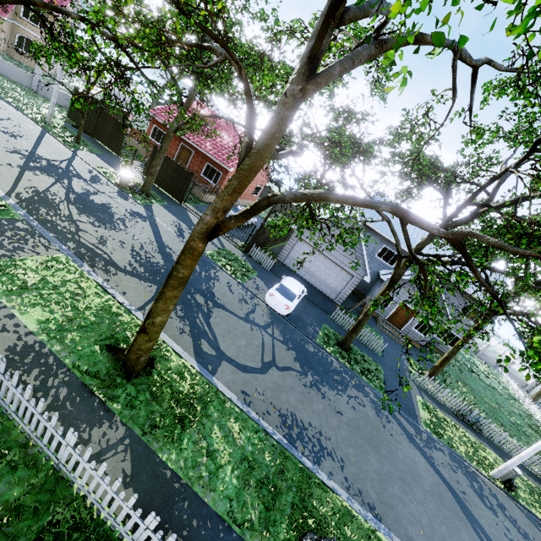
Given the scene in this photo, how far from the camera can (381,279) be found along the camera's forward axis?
25.2 m

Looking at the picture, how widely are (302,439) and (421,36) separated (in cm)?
1120

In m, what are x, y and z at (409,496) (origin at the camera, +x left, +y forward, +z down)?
(-4.95, 9.62, 8.05)

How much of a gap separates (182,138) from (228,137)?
4505 millimetres

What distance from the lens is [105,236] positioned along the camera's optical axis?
40.7 ft

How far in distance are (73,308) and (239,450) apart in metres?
6.51

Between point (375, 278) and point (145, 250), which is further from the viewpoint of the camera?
point (375, 278)

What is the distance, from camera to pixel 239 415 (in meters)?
8.38

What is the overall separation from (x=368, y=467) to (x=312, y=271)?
42.7ft

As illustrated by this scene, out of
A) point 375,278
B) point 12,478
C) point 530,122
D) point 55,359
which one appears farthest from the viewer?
point 375,278

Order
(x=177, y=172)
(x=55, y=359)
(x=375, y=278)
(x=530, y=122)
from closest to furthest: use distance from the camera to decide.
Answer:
(x=55, y=359) < (x=530, y=122) < (x=177, y=172) < (x=375, y=278)

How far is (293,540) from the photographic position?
640cm

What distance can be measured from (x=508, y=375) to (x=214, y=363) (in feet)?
128

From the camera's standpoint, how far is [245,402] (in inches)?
357

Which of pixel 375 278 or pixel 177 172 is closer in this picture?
pixel 177 172

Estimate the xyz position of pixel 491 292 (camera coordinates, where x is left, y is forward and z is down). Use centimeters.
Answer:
(-425, 520, 41)

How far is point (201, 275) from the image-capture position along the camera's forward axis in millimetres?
14219

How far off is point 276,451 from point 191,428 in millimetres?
2785

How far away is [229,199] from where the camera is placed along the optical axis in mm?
5539

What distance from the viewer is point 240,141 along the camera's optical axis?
20.5m

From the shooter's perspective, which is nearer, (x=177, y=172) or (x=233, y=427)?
(x=233, y=427)

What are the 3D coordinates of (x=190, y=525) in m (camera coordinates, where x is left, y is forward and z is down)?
(1.64, 5.56, 5.24)

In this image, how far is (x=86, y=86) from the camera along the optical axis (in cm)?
802
